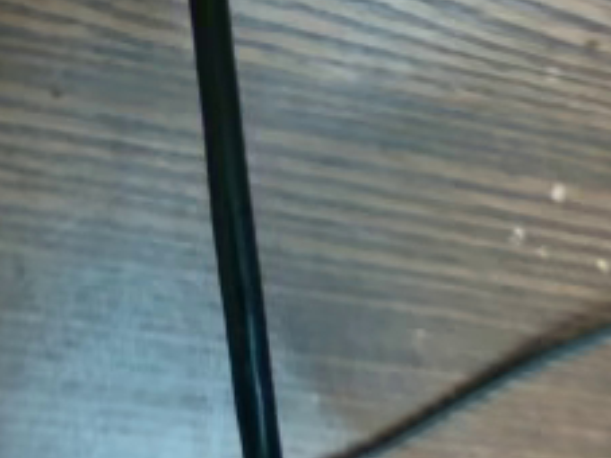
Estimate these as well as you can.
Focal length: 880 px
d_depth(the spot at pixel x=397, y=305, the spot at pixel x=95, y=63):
3 cm
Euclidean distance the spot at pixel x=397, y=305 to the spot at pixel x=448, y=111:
4 cm
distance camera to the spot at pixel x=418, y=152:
16 cm
